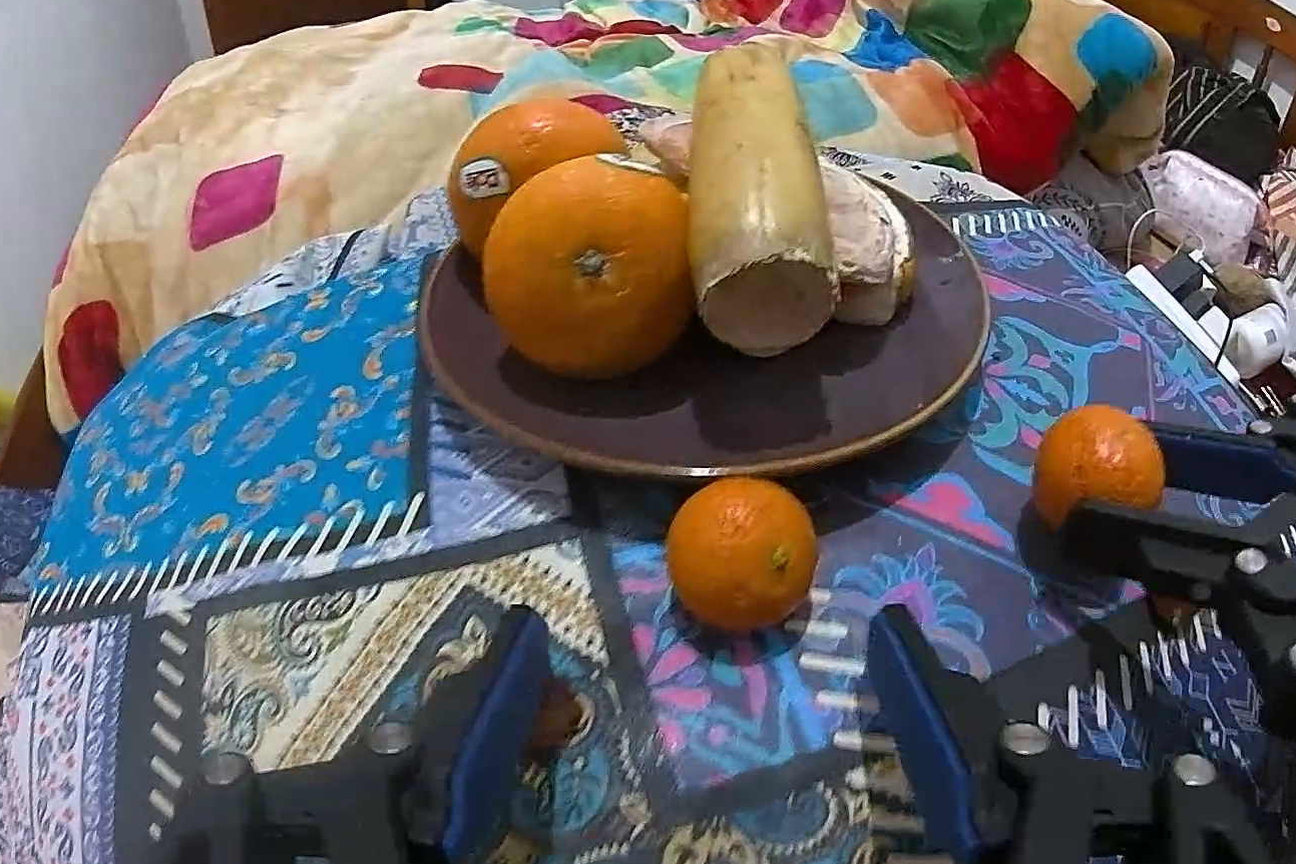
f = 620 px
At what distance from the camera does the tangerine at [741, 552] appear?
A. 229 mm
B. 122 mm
B.

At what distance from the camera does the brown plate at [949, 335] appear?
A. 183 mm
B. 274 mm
A.

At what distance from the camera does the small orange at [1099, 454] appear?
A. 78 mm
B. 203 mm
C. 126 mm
C.

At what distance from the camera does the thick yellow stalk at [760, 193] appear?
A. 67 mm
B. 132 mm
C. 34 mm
B.

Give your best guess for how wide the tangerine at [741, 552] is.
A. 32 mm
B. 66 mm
A.

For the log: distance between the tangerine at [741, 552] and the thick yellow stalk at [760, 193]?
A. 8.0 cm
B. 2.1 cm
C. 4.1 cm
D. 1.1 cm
A.

